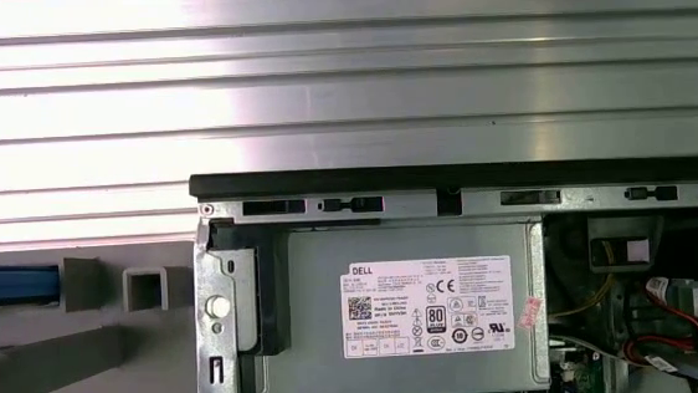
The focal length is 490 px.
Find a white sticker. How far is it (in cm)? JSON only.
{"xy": [435, 305], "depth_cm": 22.1}
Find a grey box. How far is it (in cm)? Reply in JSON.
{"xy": [311, 371], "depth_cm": 21.9}
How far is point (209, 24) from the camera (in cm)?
38.1
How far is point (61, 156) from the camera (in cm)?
37.7
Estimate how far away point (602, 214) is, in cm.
22.2
